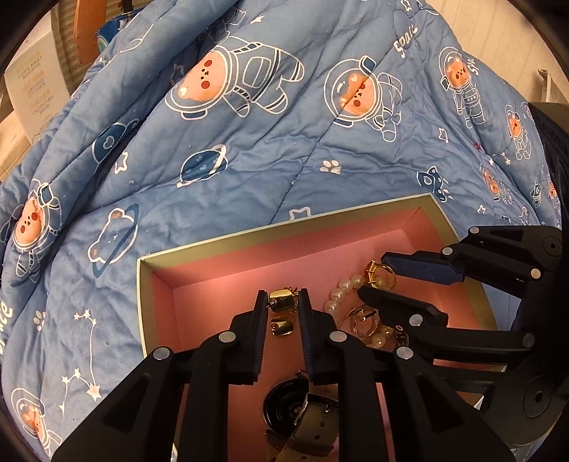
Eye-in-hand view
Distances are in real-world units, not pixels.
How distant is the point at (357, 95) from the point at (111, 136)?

230 millimetres

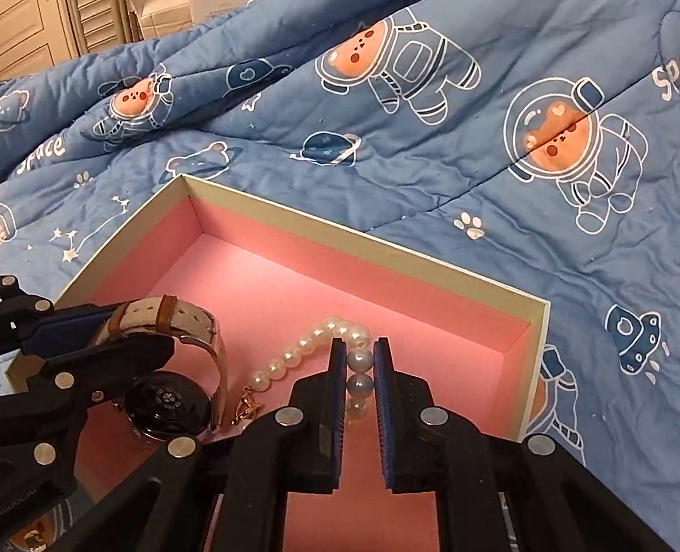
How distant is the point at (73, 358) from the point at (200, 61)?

244 millimetres

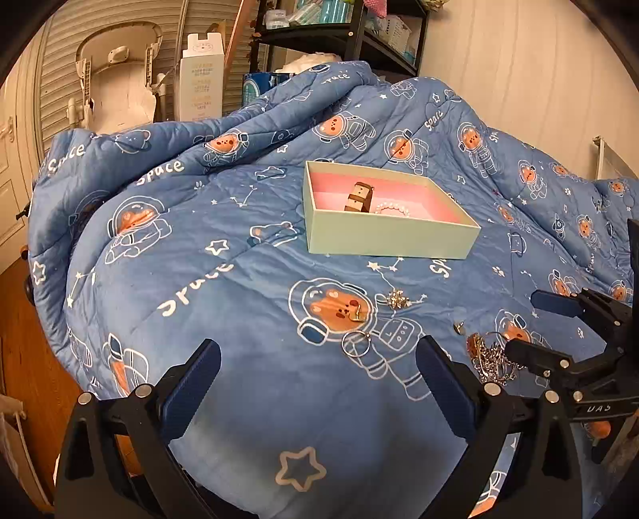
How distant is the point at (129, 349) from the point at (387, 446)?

180 millimetres

